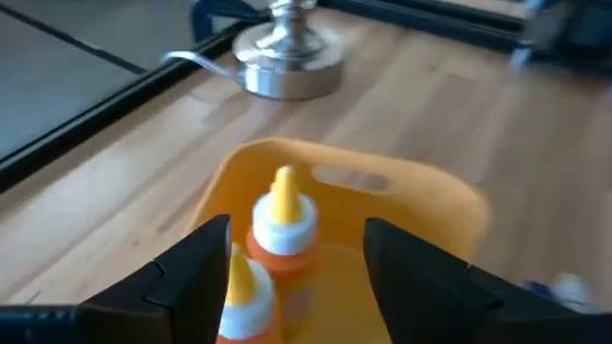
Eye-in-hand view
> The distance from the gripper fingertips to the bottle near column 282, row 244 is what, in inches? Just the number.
2.0
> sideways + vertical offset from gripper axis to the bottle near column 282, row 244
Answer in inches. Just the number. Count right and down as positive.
[-0.2, 1.1]
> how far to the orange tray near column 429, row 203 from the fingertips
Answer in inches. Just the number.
5.3
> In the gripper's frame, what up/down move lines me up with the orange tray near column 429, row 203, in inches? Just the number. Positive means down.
1.4
